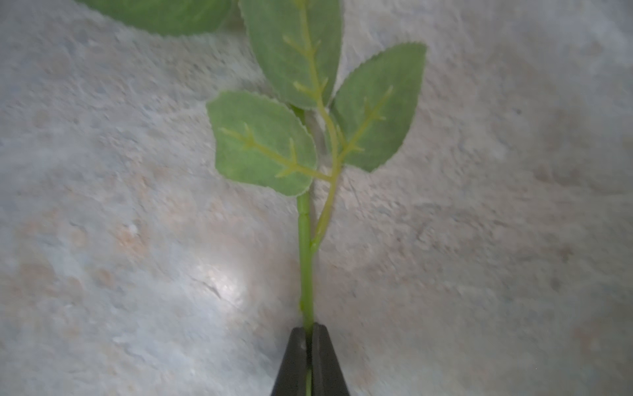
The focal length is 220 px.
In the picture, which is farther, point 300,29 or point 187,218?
point 187,218

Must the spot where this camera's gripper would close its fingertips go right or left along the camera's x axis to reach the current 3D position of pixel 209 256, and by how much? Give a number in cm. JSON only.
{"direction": "left", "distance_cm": 4.4}

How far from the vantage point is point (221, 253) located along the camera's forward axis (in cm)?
9.7

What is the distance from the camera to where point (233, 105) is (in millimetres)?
86

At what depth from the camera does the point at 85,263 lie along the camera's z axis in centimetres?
9.6

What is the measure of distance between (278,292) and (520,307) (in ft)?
0.366

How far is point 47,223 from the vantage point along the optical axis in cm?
9.4

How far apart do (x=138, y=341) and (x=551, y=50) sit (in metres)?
0.214

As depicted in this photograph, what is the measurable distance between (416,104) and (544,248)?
8.5 cm

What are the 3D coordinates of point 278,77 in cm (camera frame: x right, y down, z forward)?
(-1.1, -4.3, 8.1)

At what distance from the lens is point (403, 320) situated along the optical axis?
101 millimetres

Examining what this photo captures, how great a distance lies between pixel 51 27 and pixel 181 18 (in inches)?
2.44

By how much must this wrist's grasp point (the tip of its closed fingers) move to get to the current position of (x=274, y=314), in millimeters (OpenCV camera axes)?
(-16, -5, 4)

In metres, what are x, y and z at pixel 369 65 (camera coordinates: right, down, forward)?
(0.024, -0.051, 0.088)

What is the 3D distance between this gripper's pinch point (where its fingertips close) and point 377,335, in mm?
31

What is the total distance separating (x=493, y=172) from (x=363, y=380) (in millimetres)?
105

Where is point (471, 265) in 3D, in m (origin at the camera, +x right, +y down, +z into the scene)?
(0.073, 0.025, 0.100)

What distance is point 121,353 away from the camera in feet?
0.326

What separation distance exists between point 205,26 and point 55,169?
83 mm

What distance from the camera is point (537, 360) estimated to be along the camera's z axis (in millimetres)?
104

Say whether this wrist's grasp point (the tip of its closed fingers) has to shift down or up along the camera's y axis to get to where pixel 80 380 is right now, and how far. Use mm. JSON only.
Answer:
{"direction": "down", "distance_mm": 23}

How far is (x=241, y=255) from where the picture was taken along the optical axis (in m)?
0.097

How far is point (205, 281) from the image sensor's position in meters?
0.097
